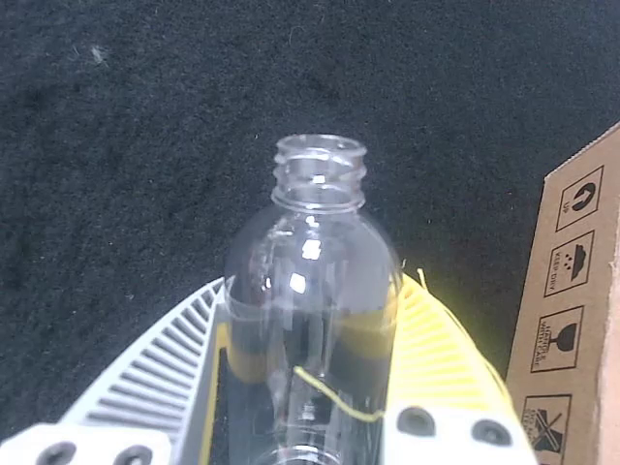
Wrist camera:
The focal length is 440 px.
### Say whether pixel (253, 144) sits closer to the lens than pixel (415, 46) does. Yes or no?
Yes.

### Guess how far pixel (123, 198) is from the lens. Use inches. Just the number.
7.0

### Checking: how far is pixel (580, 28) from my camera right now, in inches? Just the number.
10.6

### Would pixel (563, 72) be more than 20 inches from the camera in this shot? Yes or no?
No.

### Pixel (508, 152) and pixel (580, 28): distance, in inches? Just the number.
4.7

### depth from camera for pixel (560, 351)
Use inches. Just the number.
6.0

